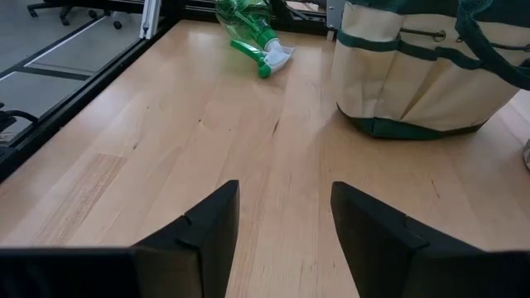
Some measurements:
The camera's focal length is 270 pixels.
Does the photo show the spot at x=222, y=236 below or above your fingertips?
In the photo, the spot at x=222, y=236 is below the fingertips.
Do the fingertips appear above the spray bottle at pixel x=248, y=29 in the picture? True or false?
False.
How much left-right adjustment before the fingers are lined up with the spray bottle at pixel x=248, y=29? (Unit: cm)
Measured left/right from the fingertips, the spray bottle at pixel x=248, y=29 sits 4 cm to the left.
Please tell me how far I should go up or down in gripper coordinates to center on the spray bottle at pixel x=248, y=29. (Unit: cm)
The gripper's vertical error to the spray bottle at pixel x=248, y=29, expressed in its own frame, is 8 cm up.
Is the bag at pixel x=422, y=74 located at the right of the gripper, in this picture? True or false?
true
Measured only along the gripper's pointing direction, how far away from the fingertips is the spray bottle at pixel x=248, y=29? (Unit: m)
To be level with the spray bottle at pixel x=248, y=29, the gripper must still advance 0.37 m.
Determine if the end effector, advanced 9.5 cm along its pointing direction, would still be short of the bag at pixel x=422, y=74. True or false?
true
